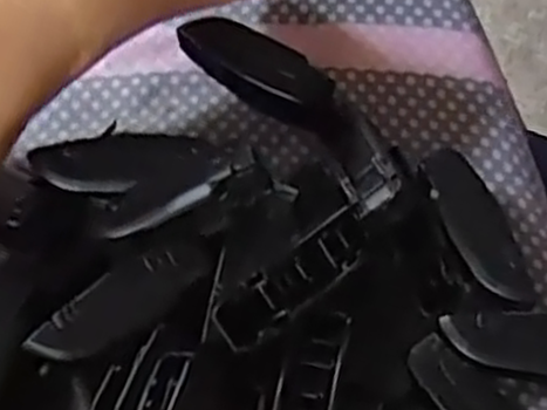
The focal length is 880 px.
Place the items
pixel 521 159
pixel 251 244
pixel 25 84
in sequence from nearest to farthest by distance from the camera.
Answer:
1. pixel 25 84
2. pixel 251 244
3. pixel 521 159

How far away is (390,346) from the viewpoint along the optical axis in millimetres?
254

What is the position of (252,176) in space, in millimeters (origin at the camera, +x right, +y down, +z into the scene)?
(-6, -8, 246)

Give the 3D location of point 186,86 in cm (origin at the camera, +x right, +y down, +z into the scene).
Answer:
(-2.9, -4.1, 30.8)

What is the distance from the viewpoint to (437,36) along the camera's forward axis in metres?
0.306

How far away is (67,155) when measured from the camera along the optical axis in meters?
0.269

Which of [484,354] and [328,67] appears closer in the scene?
[484,354]

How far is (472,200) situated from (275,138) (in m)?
0.070

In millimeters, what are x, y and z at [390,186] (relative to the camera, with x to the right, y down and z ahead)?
(33, -5, 248)

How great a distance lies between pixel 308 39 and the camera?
311mm

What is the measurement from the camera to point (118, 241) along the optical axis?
0.831ft

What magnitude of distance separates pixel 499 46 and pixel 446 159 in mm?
970

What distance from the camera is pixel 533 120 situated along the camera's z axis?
114.4cm

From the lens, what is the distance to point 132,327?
0.245 metres

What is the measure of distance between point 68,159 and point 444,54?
0.429ft

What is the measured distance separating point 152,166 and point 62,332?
0.176ft

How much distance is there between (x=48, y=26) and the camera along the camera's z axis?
0.233 meters

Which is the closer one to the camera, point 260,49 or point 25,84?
point 25,84

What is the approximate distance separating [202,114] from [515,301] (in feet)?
0.399

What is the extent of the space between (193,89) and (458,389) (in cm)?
13.6

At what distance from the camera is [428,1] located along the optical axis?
0.312 meters

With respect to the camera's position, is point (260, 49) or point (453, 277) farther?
point (260, 49)

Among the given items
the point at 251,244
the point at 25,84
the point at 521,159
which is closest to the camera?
the point at 25,84
